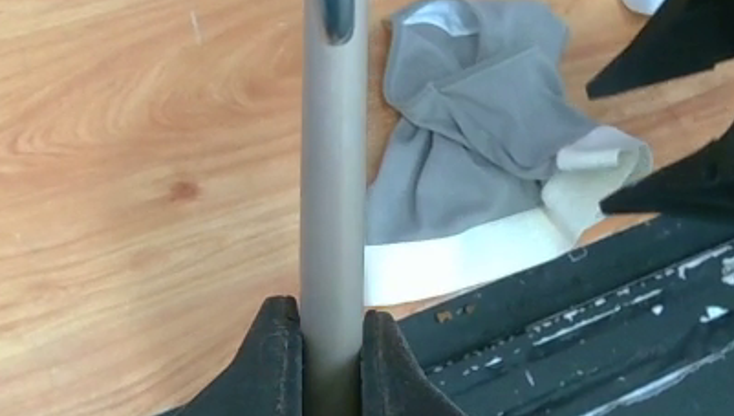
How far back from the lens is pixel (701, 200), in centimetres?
The camera is 38 centimetres from pixel (701, 200).
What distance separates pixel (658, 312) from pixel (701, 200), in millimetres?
Roughly 159 millimetres in a straight line.
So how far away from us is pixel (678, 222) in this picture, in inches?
About 22 inches.
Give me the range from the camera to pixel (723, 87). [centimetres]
Its depth is about 58 centimetres.
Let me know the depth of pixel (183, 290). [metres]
The depth is 0.45 metres.
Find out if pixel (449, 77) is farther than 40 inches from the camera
No
